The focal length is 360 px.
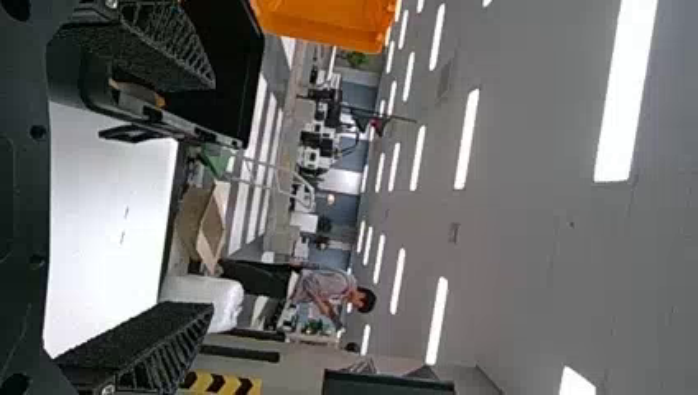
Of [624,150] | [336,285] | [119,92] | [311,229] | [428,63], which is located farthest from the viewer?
[311,229]

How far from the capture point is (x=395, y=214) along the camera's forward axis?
25.981ft

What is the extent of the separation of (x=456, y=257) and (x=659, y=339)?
2646mm

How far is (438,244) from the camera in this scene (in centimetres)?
501.7

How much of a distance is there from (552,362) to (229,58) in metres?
2.748

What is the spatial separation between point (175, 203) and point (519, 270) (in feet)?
8.966

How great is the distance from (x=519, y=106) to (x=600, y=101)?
3.630ft

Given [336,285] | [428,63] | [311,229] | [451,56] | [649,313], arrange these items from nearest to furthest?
[649,313] < [336,285] < [451,56] < [428,63] < [311,229]

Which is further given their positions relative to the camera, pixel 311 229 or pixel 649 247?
pixel 311 229

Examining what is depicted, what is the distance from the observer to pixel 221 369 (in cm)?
252.5

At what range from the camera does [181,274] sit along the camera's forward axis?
278.1 centimetres

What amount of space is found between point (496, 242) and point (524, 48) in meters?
1.980

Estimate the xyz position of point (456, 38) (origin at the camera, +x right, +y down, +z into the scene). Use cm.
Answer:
(174.8, -255.8, 577.0)

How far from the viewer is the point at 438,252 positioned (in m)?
4.954

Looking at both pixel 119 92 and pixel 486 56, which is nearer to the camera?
pixel 119 92

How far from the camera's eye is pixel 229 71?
53.1 cm

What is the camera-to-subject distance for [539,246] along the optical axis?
2746 millimetres

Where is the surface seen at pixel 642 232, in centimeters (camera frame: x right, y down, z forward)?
(154.8, 19.6, 186.4)

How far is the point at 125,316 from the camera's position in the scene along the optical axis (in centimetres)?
55.2

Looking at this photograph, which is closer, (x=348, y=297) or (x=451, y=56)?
(x=348, y=297)

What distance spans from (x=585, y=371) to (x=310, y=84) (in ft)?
20.752

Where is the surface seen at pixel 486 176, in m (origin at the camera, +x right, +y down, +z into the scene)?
(1.505, -0.208, 3.911)

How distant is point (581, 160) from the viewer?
2.439 meters
